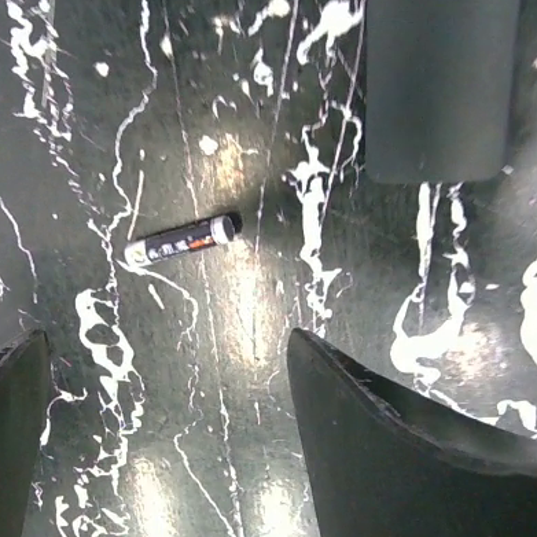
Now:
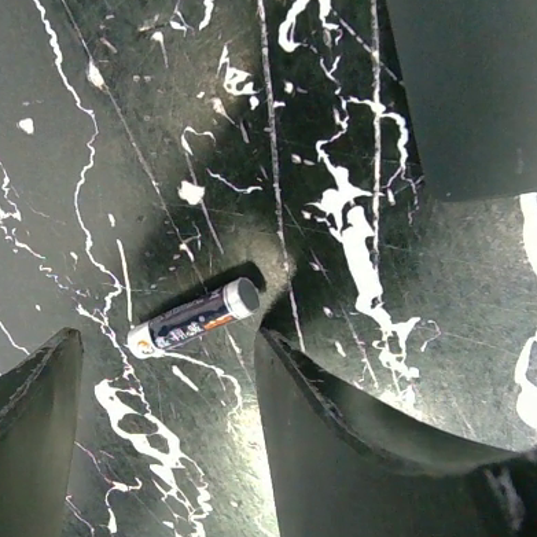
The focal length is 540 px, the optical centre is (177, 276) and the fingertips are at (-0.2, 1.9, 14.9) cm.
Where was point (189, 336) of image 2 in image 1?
[175, 252]
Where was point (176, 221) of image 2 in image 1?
[191, 165]
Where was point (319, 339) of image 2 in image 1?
[268, 277]
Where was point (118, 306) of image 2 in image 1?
[123, 226]
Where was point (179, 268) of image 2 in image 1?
[180, 202]
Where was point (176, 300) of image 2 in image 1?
[171, 226]
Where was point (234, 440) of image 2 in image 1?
[179, 358]
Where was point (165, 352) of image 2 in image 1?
[148, 269]
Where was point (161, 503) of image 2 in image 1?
[98, 416]
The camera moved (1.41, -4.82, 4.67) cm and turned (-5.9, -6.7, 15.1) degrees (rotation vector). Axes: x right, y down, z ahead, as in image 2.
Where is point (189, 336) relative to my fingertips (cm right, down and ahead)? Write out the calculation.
Same point in image 1: (175, 252)
Lens distortion: small
Without the rotation = (175, 252) rotated by (5.9, 6.7, -15.1) degrees = (224, 189)
Disparity in y = 189 - 336 = -147 px
Pixels from centre = 189 - 276 = -87 px
Depth = (focal length * move down - pixels from centre * move ahead) / disparity = (540 * (-4.82) - (-87) * 4.67) / (-147) = (-2602.8 - (-406.29)) / (-147) = -2196.51 / (-147) = 14.9 cm
Right of the camera = (x - centre x) * depth / focal length = (189 - 177) * 14.9 / 540 = 0.3 cm
Down from the camera = (y - centre y) * depth / focal length = (336 - 276) * 14.9 / 540 = 1.7 cm
From the fingertips = (right, down, depth) - fingertips = (0.3, 1.7, 14.9) - (-0.2, 1.9, 14.9) = (0.5, -0.2, 0.0) cm
If I closed now, would that point be between the fingertips? yes
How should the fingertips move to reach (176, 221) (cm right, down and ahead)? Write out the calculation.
Same point in image 1: (191, 165)
Lens distortion: small
Without the rotation = (191, 165) rotated by (5.9, 6.7, -15.1) degrees = (217, 97)
Disparity in y = 97 - 221 = -124 px
Pixels from centre = 97 - 276 = -179 px
Depth = (focal length * move down - pixels from centre * move ahead) / disparity = (540 * (-4.82) - (-179) * 4.67) / (-124) = (-2602.8 - (-835.93)) / (-124) = -1766.87 / (-124) = 14.2 cm
Right of the camera = (x - centre x) * depth / focal length = (176 - 177) * 14.2 / 540 = 0.0 cm
Down from the camera = (y - centre y) * depth / focal length = (221 - 276) * 14.2 / 540 = -1.4 cm
From the fingertips = (right, down, depth) - fingertips = (0.0, -1.4, 14.2) - (-0.2, 1.9, 14.9) = (0.2, -3.3, -0.7) cm
If I closed now, would that point be between the fingertips? no
